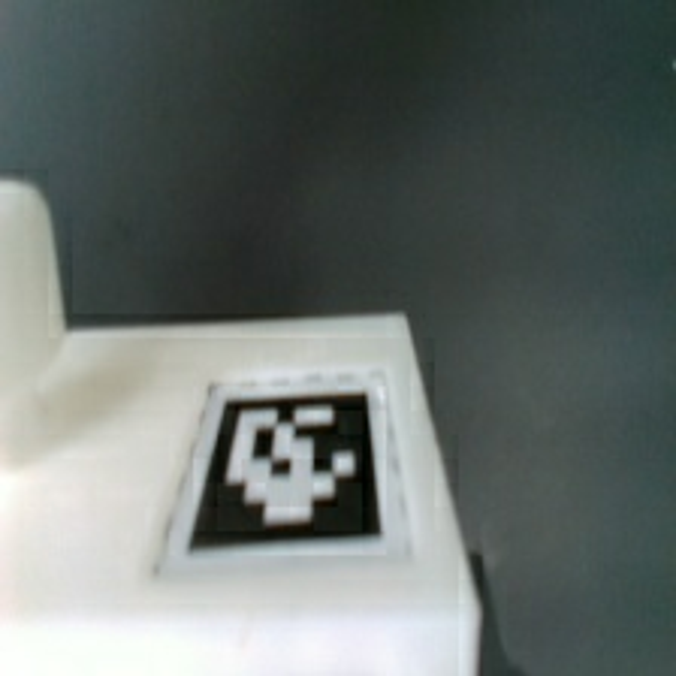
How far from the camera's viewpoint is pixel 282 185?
13.5 cm

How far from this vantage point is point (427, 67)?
131 millimetres

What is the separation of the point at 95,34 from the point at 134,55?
1.0 centimetres

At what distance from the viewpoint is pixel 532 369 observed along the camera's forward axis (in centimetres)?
14.8

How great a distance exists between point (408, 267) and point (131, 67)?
3.24 inches

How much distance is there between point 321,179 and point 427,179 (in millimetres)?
30

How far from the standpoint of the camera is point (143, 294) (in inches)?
5.43

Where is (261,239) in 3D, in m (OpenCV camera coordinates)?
(-0.024, -0.015, 0.137)

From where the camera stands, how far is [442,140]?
0.135m

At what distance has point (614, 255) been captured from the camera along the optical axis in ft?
0.470

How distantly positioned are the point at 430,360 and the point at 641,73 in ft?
0.244

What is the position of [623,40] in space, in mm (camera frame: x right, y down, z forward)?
(78, -46, 133)

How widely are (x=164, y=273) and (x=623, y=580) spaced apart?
159mm

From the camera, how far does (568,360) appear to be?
14.8 centimetres

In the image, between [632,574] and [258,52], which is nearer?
[258,52]

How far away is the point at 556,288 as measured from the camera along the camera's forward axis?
144mm

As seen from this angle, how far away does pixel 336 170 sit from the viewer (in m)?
0.135

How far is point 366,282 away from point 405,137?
2.6 centimetres

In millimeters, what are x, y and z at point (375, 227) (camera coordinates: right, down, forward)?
(10, -17, 138)
